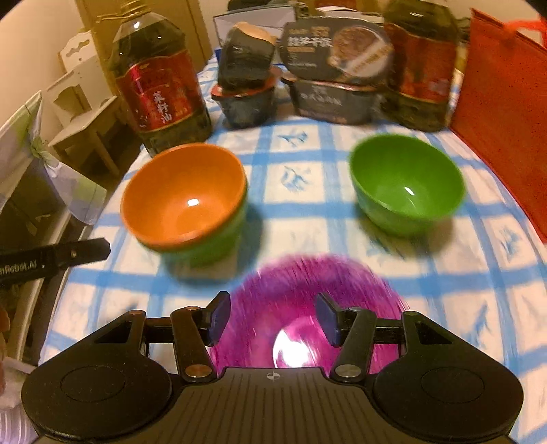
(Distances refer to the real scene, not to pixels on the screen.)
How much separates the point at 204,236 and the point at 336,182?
215 mm

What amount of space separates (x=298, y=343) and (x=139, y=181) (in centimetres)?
26.6

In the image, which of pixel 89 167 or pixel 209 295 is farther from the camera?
pixel 89 167

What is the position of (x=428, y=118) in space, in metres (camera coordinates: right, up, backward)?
(0.307, 0.231, -0.397)

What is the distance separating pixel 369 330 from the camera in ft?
0.252

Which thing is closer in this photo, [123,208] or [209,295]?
[123,208]

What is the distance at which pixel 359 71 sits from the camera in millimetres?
356

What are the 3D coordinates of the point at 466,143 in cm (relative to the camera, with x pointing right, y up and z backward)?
(39.2, 18.7, -38.2)

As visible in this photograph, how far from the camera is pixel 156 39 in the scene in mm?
293

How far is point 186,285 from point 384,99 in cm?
50.7

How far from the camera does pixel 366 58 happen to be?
337 mm

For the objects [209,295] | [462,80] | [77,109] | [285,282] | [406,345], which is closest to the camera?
[406,345]

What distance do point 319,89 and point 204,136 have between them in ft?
0.808

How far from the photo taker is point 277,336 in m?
0.249

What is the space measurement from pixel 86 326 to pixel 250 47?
0.510 meters

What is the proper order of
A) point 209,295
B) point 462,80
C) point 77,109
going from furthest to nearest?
point 77,109, point 462,80, point 209,295

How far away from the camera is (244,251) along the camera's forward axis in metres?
0.318

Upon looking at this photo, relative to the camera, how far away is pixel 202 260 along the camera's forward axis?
0.286m

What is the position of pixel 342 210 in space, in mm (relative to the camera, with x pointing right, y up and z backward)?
(92, 34, -333)

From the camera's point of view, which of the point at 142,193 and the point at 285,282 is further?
the point at 142,193

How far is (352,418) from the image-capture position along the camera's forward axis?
4.0 cm

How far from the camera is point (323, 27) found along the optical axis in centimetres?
33.5

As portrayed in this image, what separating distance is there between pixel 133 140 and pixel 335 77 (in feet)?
5.402
